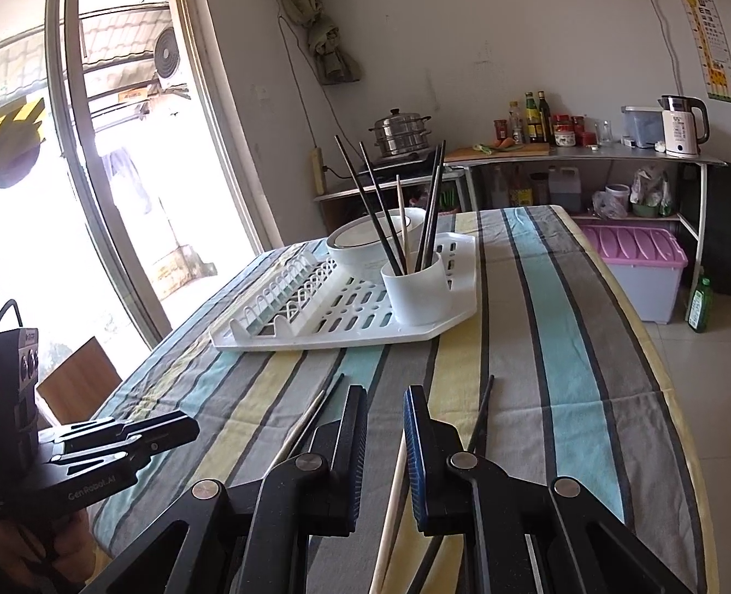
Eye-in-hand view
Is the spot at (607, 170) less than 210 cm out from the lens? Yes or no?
Yes
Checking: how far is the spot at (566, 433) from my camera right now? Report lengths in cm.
18.2 cm
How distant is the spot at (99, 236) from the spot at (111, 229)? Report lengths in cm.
4.8 cm
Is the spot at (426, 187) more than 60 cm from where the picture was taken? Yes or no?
Yes
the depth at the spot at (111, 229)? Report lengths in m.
0.820 m
